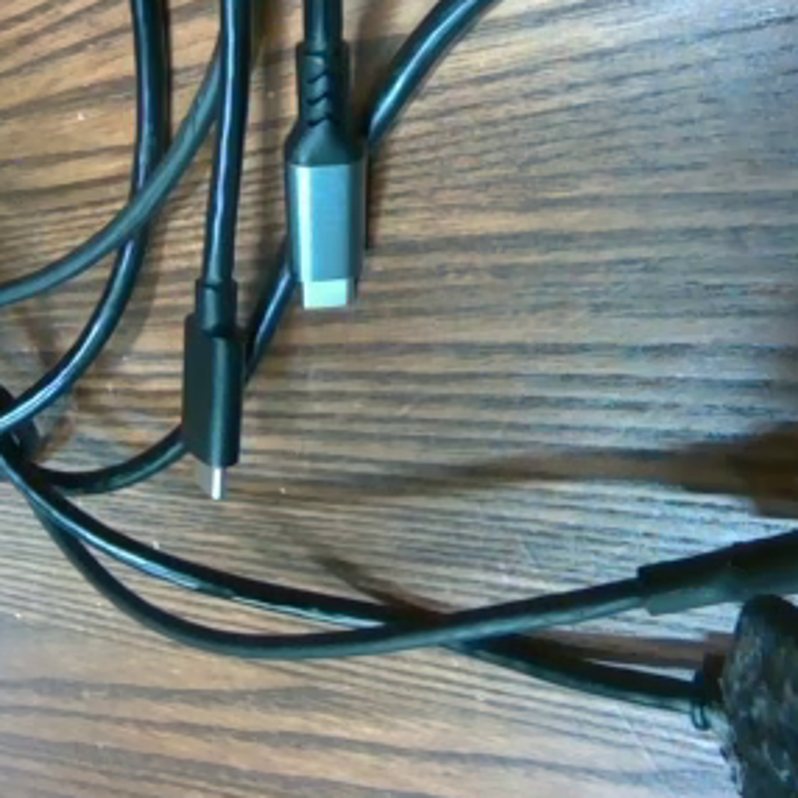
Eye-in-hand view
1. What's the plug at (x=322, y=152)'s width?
11 millimetres.
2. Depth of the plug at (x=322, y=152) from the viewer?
121 millimetres.
